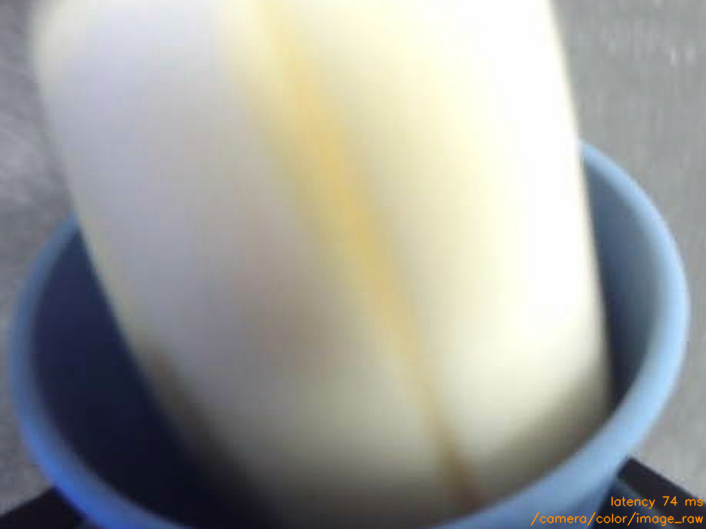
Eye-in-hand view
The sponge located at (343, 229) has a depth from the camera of 8.9 cm.
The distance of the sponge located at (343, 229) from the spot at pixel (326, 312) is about 1.1 cm.
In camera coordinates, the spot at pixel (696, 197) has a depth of 51.1 cm.
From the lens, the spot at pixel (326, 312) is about 8.8 cm away.
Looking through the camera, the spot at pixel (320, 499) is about 9.1 cm away.
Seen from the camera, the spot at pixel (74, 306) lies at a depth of 8.9 cm.
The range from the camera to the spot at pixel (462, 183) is 9.2 cm.
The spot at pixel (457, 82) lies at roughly 9.2 cm from the camera.
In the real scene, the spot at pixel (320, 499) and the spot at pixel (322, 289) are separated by 2.8 cm, point to point.
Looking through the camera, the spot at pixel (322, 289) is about 8.8 cm away.
